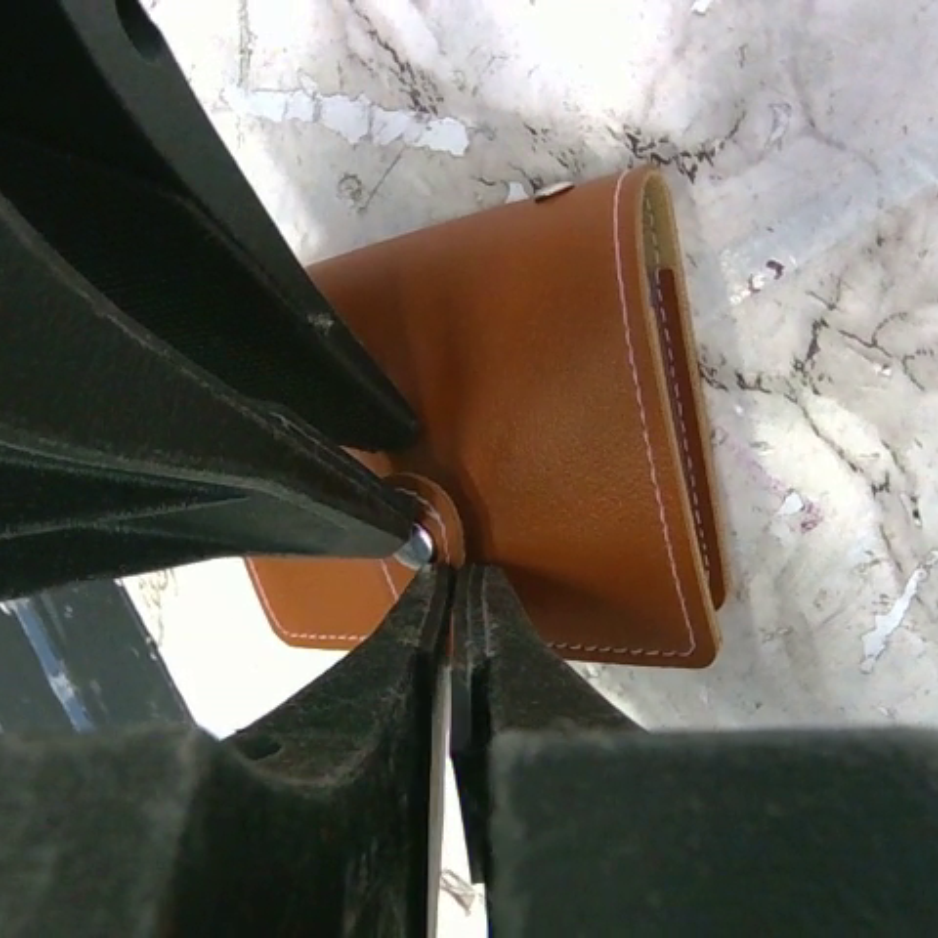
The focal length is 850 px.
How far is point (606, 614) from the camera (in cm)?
13.8
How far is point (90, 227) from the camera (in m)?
0.101
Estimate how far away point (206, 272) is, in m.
0.108
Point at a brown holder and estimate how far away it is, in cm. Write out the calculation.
Pixel: (512, 311)
Opposite edges: (485, 212), (591, 658)
Size in the image = √((591 - 485)² + (658 - 212)²) = 458 px
Real size ≈ 7.5 cm
Depth = focal length × real size / size in the image = 850 × 7.5 / 458 = 13.9 cm
